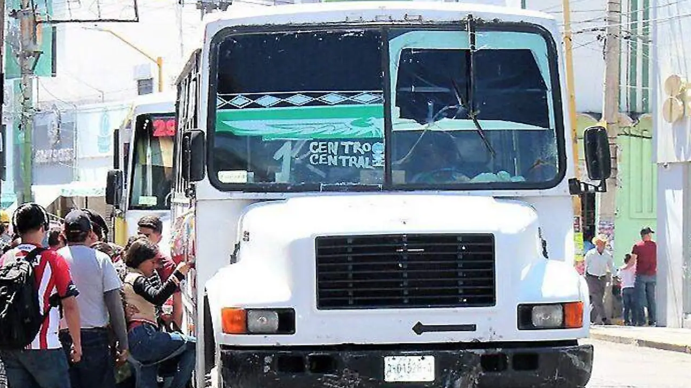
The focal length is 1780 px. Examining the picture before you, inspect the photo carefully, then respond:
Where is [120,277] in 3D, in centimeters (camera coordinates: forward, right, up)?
(1301, -165, -61)

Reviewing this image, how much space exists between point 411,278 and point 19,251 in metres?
2.59

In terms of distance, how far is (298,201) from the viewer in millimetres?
11528

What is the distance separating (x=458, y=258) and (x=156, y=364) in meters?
2.55

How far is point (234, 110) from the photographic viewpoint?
11.9 m

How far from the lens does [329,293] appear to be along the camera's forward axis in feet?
35.6

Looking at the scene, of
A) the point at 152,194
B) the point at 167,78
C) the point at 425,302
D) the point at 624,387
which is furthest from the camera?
the point at 167,78

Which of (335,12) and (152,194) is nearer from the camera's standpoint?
(335,12)

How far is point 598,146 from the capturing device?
11.9 m

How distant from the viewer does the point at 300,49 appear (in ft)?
39.4

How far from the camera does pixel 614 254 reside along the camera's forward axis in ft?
139

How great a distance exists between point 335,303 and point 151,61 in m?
59.8

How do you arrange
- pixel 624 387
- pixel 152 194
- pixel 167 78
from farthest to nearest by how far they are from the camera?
pixel 167 78 → pixel 152 194 → pixel 624 387

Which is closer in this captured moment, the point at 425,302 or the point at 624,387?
the point at 425,302

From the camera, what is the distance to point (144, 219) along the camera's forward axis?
579 inches

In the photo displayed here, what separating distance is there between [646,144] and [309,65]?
31.5 m

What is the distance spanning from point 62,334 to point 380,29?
2.95m

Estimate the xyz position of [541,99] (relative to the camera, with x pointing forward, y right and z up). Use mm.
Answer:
(12000, 1313, 632)

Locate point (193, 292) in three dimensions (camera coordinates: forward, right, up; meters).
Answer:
(12.46, -1.06, -0.69)

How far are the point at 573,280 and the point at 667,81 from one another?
23.3 meters

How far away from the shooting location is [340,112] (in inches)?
469

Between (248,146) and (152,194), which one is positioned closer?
(248,146)

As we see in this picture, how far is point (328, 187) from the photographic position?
11777 millimetres
